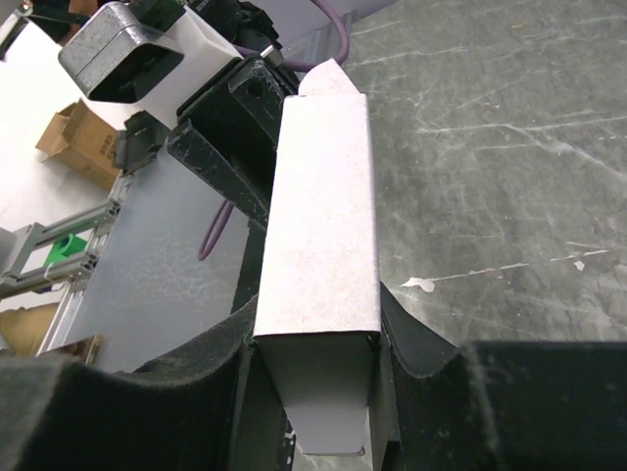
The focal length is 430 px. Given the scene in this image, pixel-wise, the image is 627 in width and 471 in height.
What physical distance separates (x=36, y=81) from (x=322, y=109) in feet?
10.601

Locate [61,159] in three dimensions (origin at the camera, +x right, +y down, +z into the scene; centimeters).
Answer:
(-145.4, -44.0, 256.1)

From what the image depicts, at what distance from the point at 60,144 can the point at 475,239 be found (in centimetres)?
268.8

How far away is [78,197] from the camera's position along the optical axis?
269.6 cm

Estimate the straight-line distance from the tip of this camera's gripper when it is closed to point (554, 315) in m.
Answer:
0.244

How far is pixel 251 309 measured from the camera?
11.1 centimetres

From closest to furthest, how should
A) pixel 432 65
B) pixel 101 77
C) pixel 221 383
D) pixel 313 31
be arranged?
1. pixel 221 383
2. pixel 101 77
3. pixel 432 65
4. pixel 313 31

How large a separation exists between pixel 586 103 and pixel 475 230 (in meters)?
0.161

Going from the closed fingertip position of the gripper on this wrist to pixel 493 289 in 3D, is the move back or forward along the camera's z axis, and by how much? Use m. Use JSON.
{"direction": "forward", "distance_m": 0.199}

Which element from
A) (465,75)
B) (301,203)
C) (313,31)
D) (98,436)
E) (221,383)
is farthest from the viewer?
(313,31)

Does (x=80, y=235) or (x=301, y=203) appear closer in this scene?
(x=301, y=203)

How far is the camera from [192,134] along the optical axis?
0.232 meters

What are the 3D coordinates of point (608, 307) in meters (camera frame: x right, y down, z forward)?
(0.215, 0.052, 0.291)

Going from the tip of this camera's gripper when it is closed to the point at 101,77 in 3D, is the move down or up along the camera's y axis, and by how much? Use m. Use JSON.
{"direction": "up", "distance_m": 0.090}

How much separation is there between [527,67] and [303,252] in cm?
46.1

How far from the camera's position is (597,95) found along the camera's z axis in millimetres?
378

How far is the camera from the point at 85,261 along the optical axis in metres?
0.803

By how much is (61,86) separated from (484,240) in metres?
3.151

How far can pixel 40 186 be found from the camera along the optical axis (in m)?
2.558

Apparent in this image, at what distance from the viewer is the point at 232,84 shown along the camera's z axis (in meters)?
0.221

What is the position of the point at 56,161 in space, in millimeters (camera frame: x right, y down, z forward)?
(-1539, -446, 2661)

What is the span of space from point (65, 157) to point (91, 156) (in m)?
0.134

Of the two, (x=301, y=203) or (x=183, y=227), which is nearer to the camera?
(x=301, y=203)

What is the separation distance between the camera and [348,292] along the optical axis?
9.0 cm

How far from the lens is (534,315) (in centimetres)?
31.9

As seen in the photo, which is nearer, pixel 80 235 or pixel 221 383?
pixel 221 383

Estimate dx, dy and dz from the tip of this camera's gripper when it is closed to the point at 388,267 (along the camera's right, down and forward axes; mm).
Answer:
(70, 14, 274)
